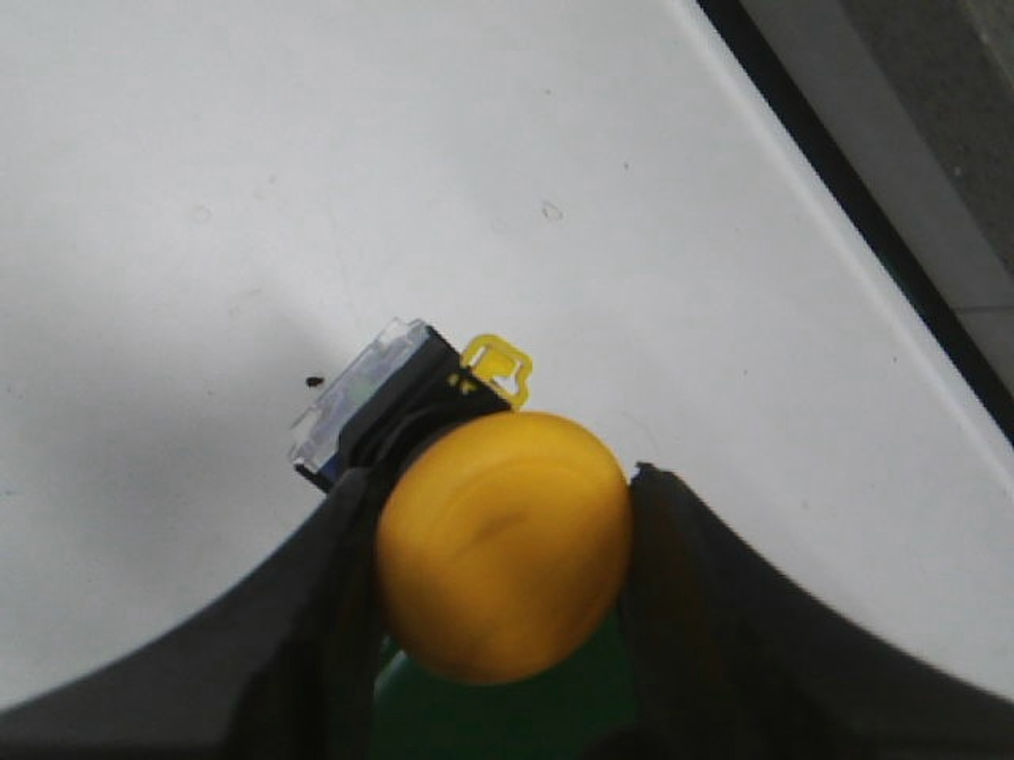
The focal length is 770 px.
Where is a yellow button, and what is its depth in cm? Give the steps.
Pixel: (504, 529)
Edge pixels: (504, 412), (504, 681)
Apparent size = 681 - 412 = 269 px
True size ≈ 3.8 cm
Distance = focal length * true size / apparent size = 770 * 3.8 / 269 = 10.9 cm
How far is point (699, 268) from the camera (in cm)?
33.1
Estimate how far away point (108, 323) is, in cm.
23.7
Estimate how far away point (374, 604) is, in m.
0.11
